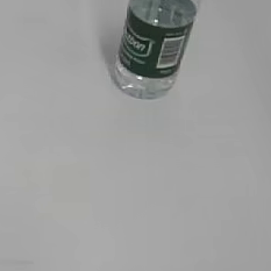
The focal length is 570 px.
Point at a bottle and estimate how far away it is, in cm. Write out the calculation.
Pixel: (158, 33)
Edge pixels: (125, 17), (190, 33)
Apparent span = sqrt((190 - 125)^2 + (33 - 17)^2) = 67 px
Physical span: about 5.6 cm
Distance = focal length * physical span / apparent span = 570 * 5.6 / 67 = 47.6 cm
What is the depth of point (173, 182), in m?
0.468
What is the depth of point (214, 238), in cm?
43.5
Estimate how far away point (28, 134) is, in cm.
48.5
